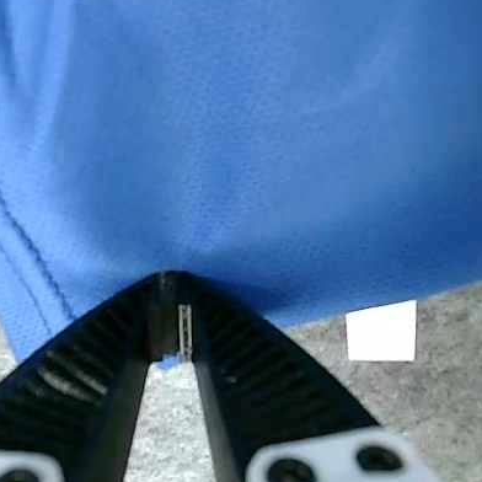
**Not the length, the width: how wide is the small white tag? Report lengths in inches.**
Roughly 0.6 inches.

